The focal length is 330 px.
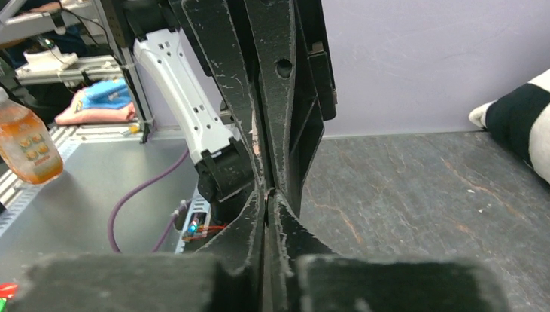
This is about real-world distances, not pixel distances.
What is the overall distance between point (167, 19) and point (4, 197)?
0.518m

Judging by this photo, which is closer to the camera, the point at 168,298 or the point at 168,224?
the point at 168,298

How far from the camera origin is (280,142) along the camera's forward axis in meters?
0.159

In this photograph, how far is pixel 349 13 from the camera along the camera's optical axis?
659mm

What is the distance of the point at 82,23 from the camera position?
62.1 cm

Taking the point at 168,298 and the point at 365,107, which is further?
the point at 365,107

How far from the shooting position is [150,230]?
1.842ft

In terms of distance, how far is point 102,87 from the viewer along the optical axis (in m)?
0.944

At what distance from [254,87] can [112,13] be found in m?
0.388

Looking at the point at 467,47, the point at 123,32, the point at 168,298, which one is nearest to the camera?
the point at 168,298

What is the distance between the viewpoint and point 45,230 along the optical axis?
1.898 feet

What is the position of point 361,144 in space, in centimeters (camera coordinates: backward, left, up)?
(-72.1, -19.1, 2.6)

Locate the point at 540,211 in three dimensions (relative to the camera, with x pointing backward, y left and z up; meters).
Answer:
(-0.536, -0.438, -0.091)

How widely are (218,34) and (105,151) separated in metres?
0.720

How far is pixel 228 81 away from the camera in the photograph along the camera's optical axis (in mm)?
161

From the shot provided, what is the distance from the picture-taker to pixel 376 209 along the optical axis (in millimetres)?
566

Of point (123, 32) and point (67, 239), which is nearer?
point (123, 32)

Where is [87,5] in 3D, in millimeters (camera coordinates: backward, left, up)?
(-624, 363, 291)

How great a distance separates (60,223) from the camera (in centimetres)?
59.0

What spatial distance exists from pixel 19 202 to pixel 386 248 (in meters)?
0.701

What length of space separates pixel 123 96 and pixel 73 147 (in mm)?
211

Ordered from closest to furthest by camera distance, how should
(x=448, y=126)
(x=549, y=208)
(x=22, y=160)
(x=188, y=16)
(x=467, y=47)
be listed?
(x=188, y=16) < (x=549, y=208) < (x=22, y=160) < (x=467, y=47) < (x=448, y=126)
